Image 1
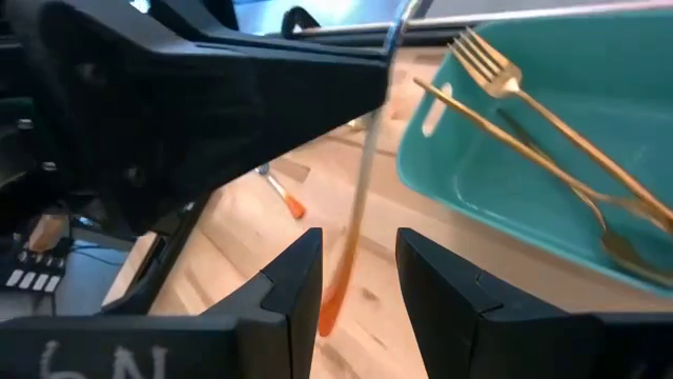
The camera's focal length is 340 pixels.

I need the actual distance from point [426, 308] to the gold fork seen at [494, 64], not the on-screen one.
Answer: 23.9 centimetres
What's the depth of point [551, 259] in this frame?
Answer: 24.6 centimetres
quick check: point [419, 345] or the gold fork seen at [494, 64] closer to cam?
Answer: point [419, 345]
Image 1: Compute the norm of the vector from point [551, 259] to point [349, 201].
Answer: 20.3 centimetres
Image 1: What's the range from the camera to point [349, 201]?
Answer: 38.8 centimetres
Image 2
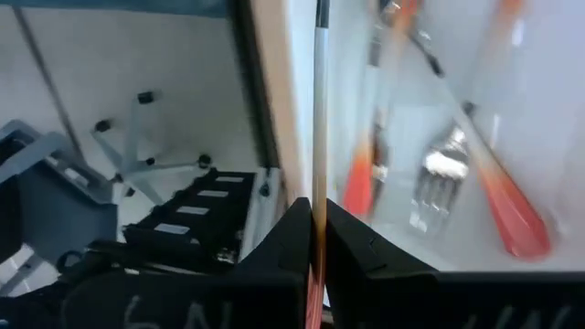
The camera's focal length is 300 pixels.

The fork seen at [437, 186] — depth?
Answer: 17.6 centimetres
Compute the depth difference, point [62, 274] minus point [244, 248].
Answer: 10.1 centimetres
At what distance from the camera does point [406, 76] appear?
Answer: 16.4 centimetres
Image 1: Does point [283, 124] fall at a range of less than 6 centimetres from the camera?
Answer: no
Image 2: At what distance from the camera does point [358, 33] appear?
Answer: 16.3 centimetres
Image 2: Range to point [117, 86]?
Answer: 132.8 centimetres
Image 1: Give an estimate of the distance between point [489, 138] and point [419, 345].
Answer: 25.9 centimetres
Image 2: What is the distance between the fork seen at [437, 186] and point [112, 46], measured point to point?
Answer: 144.7 centimetres
